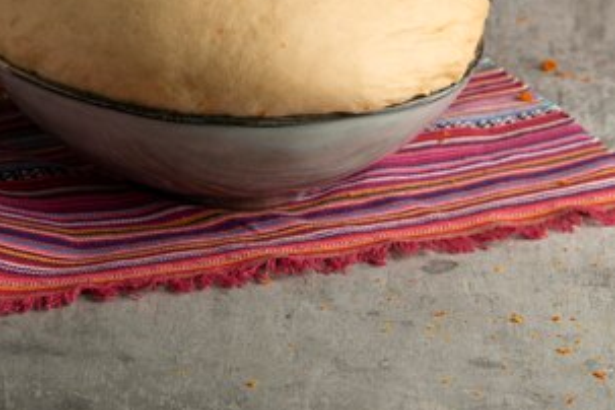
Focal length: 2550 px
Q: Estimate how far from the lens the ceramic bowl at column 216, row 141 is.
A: Estimated at 100.8 cm.
